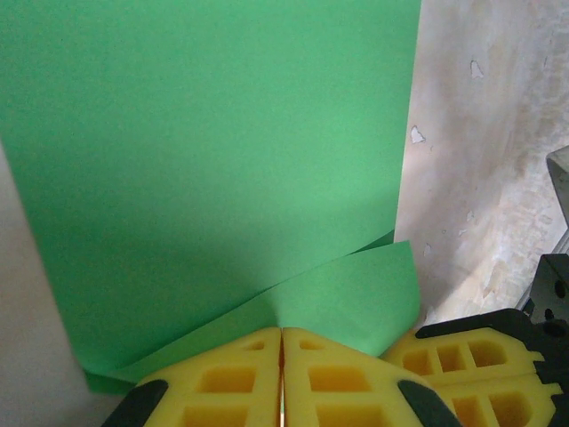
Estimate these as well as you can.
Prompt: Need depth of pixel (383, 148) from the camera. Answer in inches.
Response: 4.3 inches

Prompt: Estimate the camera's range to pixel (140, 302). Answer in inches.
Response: 2.6 inches

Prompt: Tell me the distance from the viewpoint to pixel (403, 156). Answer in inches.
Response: 4.7 inches

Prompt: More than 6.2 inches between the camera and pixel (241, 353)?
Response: no

